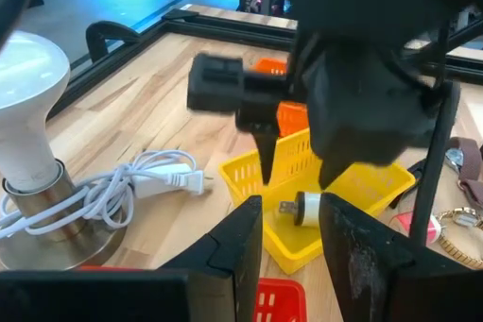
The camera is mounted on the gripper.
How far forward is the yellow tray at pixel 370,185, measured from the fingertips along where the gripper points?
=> approximately 7.8 in
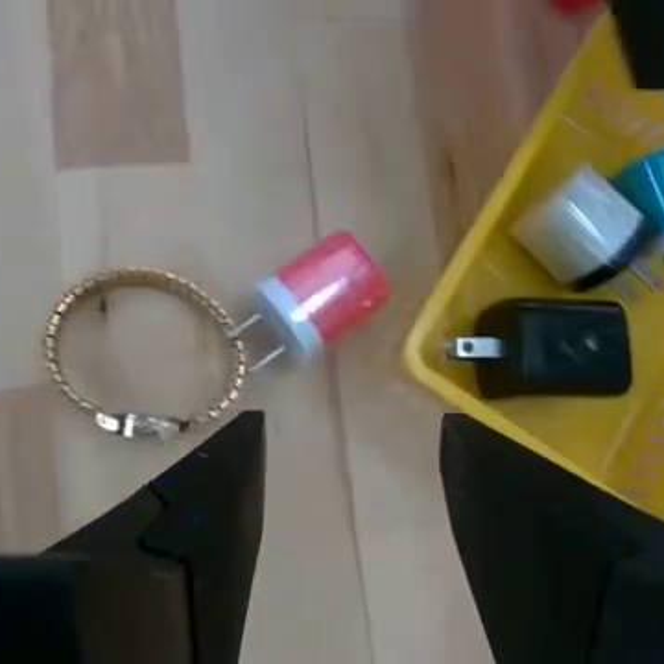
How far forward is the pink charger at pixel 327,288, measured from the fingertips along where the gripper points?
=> approximately 3.2 in
